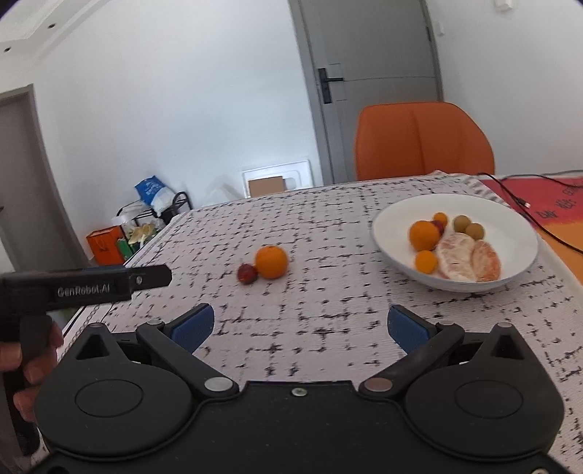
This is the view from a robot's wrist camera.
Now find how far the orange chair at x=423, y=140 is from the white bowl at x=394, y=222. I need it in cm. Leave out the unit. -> 59.6
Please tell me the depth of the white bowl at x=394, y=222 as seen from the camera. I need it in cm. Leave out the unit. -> 33.6
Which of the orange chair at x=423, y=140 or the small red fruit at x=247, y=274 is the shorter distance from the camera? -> small red fruit
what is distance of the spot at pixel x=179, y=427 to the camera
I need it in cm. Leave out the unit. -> 4.0
